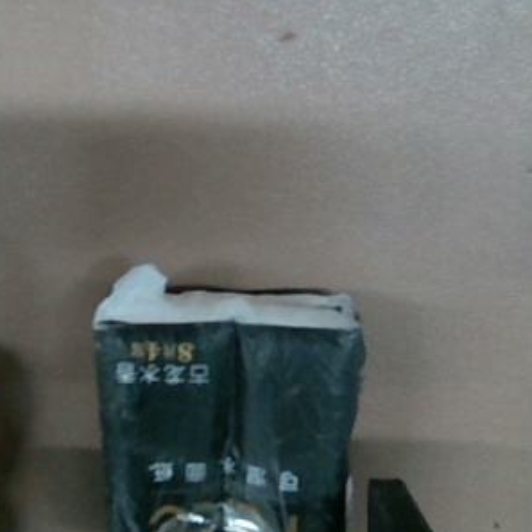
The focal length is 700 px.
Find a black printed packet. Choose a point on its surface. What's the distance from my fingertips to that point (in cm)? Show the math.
Where the fingertips would meet: at (164, 495), depth ≈ 16.4 cm
Black printed packet: at (228, 391), depth ≈ 12.9 cm
Forward = object depth - fingertip depth = 12.9 - 16.4 = -3.5 cm
Right of the fingertips ≈ 1.4 cm
Down from the fingertips ≈ -3.2 cm
Distance = √(forward² + right² + down²) = √((-3.5)² + 1.4² + (-3.2)²) = 4.9 cm
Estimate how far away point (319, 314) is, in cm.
13.4
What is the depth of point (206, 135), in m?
0.149
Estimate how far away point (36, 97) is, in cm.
14.8
